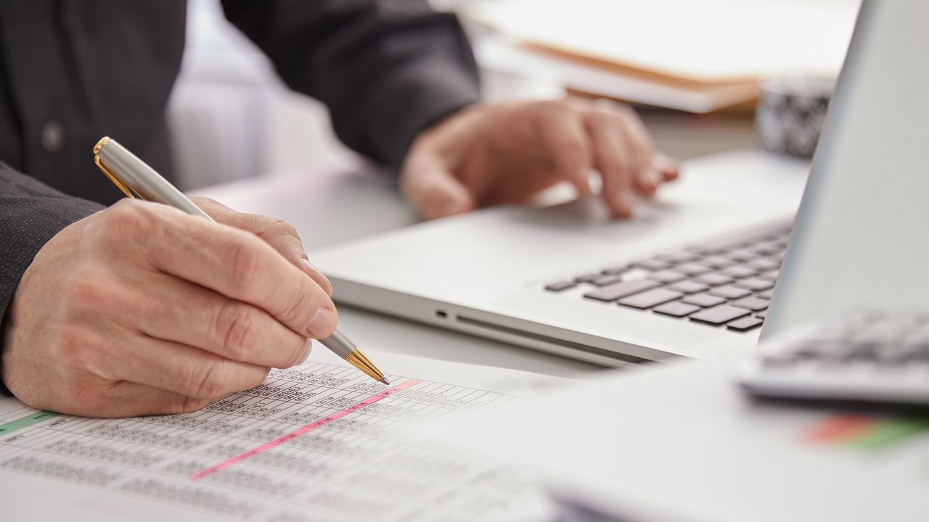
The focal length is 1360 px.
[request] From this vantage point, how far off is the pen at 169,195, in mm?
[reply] About 471 millimetres.
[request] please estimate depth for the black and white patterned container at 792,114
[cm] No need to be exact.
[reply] About 83 centimetres.
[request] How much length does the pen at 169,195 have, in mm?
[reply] About 132 millimetres.
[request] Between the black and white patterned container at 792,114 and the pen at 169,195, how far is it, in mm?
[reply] About 476 millimetres.
